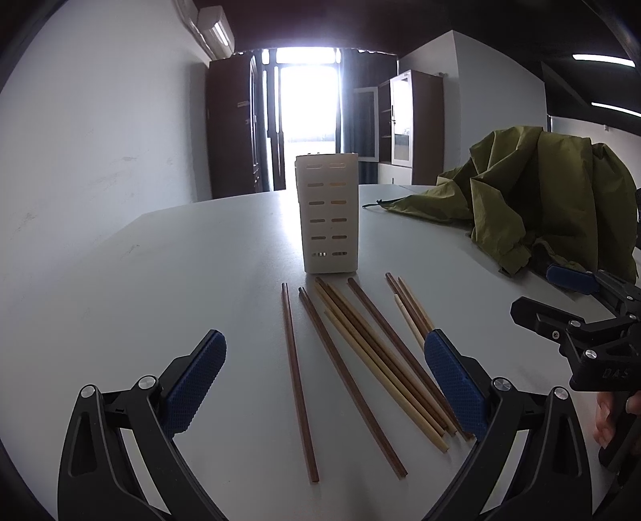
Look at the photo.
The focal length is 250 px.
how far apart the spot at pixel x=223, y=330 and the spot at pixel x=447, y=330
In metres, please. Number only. 0.242
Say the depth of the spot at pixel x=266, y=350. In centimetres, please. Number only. 22.3
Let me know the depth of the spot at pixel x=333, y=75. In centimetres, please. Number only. 272.7
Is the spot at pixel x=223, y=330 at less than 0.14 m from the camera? no
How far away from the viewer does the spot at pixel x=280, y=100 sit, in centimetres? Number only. 285.2
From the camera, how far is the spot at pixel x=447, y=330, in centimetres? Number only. 23.5
